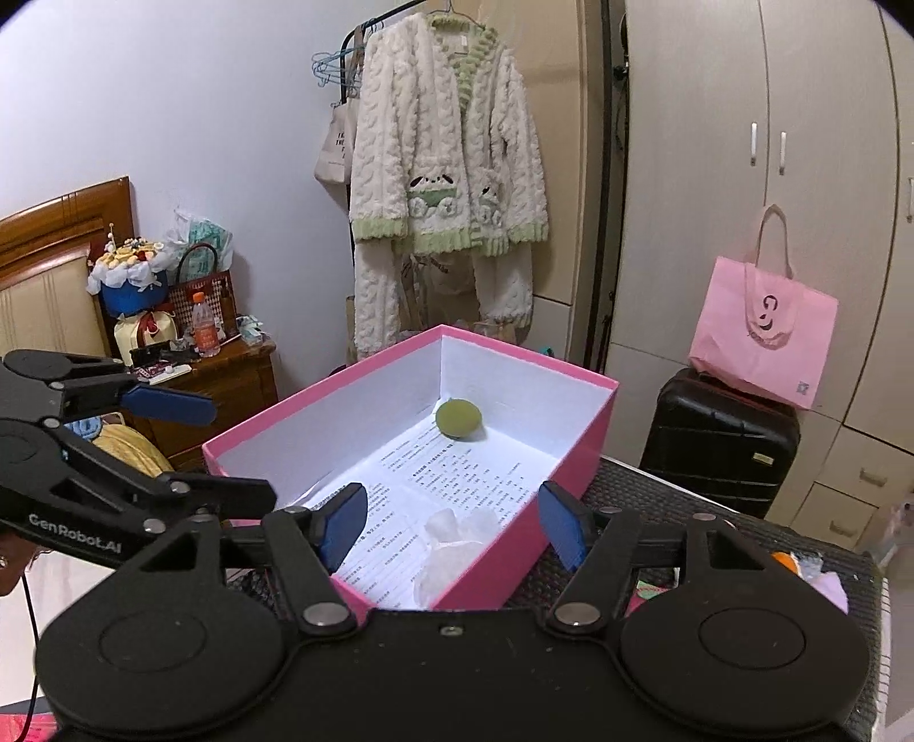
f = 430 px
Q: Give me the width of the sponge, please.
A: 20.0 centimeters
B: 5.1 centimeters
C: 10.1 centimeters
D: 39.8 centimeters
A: B
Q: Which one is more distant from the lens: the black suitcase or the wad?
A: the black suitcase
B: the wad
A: A
